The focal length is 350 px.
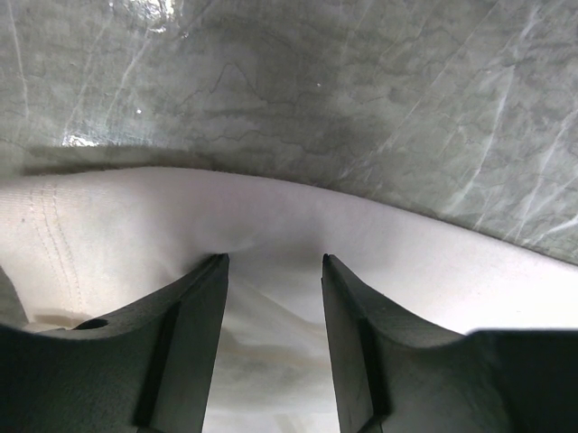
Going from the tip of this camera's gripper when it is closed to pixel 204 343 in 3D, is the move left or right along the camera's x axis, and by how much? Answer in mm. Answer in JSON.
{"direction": "left", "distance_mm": 21}

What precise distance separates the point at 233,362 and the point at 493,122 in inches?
6.31

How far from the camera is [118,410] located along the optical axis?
6.2 cm

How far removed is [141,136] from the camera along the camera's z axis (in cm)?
12.5

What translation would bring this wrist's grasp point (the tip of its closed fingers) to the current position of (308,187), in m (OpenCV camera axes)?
(0.014, -0.030, -0.007)

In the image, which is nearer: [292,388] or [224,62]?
[224,62]

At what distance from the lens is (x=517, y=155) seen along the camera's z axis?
152 mm

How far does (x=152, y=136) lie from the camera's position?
0.411ft

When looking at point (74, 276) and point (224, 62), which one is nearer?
point (224, 62)

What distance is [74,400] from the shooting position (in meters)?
0.05

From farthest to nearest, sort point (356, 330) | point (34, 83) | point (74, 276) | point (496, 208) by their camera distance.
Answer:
point (496, 208) → point (74, 276) → point (34, 83) → point (356, 330)

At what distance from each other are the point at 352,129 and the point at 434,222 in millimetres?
60

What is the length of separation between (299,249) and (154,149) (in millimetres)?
69

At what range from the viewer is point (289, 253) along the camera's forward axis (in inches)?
5.95

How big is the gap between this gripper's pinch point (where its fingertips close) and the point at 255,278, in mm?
13

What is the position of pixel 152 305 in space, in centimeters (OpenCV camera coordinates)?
(-3.4, 2.2, 8.8)

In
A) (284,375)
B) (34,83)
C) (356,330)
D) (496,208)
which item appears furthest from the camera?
(284,375)

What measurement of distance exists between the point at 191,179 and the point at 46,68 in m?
0.06

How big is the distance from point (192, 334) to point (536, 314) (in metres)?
0.20

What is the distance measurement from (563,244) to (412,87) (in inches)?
4.90

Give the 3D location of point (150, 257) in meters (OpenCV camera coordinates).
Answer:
(-0.055, 0.015, 0.140)

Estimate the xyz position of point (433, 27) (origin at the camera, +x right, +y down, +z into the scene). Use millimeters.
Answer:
(51, -67, 123)

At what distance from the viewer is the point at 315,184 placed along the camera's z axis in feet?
0.47

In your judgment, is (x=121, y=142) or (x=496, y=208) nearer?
(x=121, y=142)

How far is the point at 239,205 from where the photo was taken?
0.451ft

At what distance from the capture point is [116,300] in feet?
0.48

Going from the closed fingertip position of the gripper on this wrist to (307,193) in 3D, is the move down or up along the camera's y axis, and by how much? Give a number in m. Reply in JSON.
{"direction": "up", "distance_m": 0.028}
